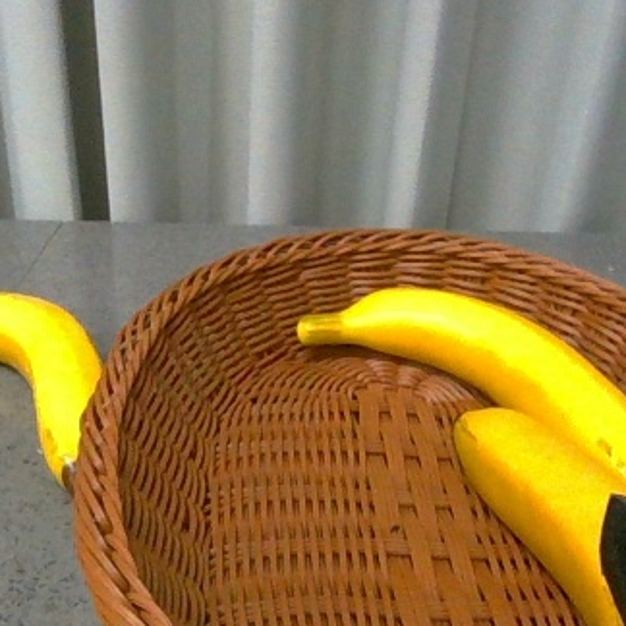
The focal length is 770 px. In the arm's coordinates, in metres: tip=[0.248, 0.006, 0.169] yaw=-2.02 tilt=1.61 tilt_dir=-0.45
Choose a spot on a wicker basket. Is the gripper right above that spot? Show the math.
Wicker basket: at (165, 528)
Going straight down, the gripper lands: below the image
Error right in the image ≈ -0.027 m
Error up in the image ≈ 0.143 m
Image right, in the arm's axes = (cos(yaw), sin(yaw)) = (cos(-2.02), sin(-2.02)) = (-0.434, -0.901)
Image up, in the arm's axes = (-sin(yaw), cos(yaw)) = (0.901, -0.434)
Move = error right * image right + error up * image up = -0.027 * (-0.434, -0.901) + 0.143 * (0.901, -0.434) = (0.141, -0.038) m
New position = tip + move = (0.248, 0.006) + (0.141, -0.038) = (0.389, -0.032) m
Length of the move = sqrt(0.141^2 + (-0.038)^2) = 0.146 m
Lined up (within 0.02 m)? 0.146 >= 0.02, so no
